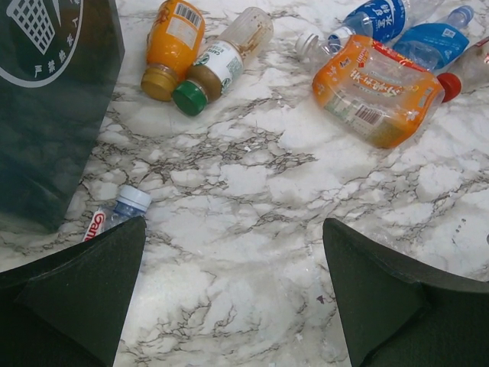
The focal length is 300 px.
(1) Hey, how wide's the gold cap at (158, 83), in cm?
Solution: ~3.8 cm
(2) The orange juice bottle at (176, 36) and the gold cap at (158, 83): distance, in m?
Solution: ~0.061 m
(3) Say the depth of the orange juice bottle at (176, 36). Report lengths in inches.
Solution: ~13.9 in
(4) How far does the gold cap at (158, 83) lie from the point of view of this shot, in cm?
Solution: ~35.0 cm
